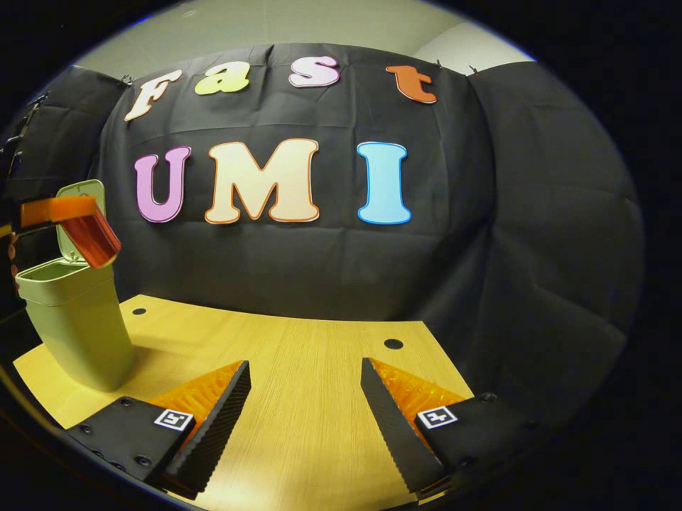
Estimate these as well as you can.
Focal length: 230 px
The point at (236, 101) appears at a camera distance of 564 millimetres.
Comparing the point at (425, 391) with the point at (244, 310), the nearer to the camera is the point at (425, 391).
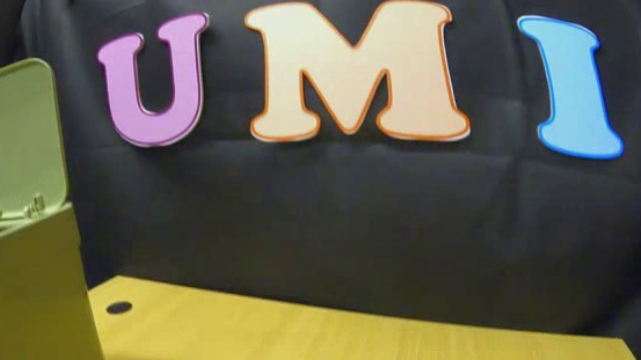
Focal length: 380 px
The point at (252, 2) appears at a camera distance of 622 millimetres.
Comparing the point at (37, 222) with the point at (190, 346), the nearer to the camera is the point at (37, 222).
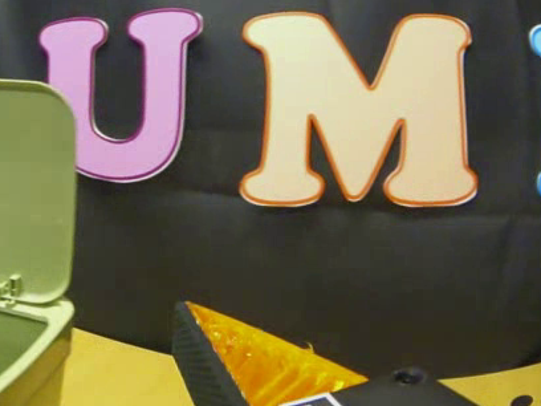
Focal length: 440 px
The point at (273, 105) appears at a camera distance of 604 millimetres.
